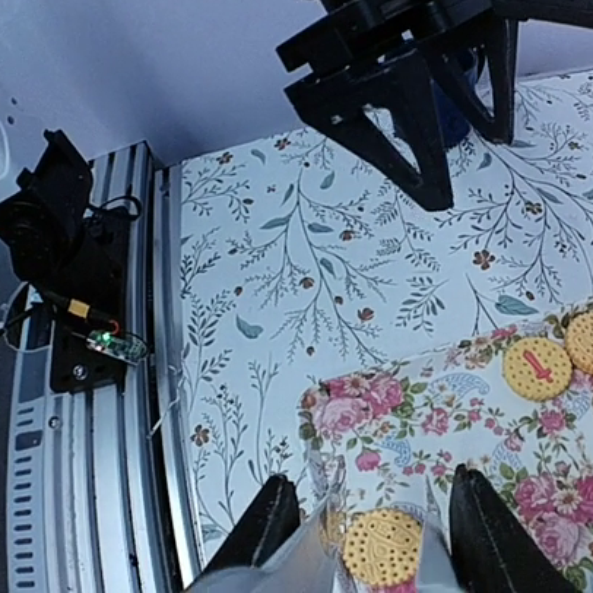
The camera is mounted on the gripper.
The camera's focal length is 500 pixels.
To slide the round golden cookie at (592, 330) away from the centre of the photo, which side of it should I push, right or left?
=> left
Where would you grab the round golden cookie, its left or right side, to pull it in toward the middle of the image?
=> left
